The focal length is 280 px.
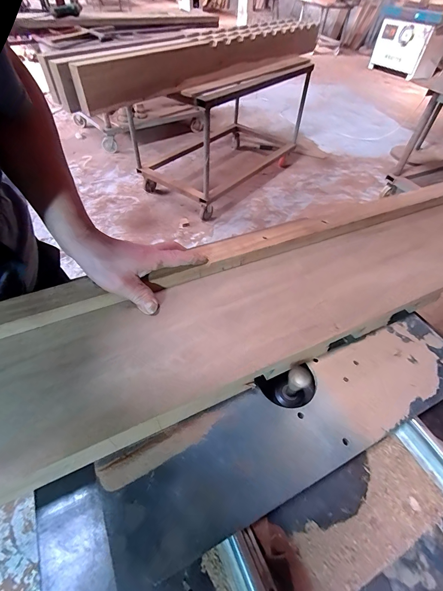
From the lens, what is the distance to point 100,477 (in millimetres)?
291

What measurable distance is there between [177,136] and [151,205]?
0.87 meters

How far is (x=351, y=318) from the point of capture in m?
0.38

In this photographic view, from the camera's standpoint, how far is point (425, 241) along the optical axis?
50.8 cm

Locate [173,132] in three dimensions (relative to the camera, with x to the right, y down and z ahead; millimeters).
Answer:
(-420, -1429, 2482)

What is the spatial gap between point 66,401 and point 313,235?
40.8 cm

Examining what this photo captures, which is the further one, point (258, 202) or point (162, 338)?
point (258, 202)

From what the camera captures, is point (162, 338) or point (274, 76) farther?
point (274, 76)

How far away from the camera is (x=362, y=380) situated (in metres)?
0.38

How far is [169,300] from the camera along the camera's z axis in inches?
15.02

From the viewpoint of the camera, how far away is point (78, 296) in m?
0.35

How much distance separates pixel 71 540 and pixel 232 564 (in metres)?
0.17

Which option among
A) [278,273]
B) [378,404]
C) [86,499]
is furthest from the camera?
[278,273]

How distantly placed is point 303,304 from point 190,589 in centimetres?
33.2

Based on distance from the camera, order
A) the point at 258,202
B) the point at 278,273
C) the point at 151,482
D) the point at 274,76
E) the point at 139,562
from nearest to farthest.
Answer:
the point at 139,562, the point at 151,482, the point at 278,273, the point at 274,76, the point at 258,202

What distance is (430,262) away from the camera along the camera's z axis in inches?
18.34

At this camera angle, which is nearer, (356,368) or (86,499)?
(86,499)

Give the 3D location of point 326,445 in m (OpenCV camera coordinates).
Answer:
(0.121, 0.172, 0.325)

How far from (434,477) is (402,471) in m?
0.04

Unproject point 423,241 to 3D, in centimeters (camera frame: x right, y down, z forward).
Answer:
(36.2, -9.7, 50.8)

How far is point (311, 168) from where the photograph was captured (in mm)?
2388

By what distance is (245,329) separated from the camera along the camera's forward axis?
35.8cm

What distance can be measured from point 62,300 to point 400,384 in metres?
0.45
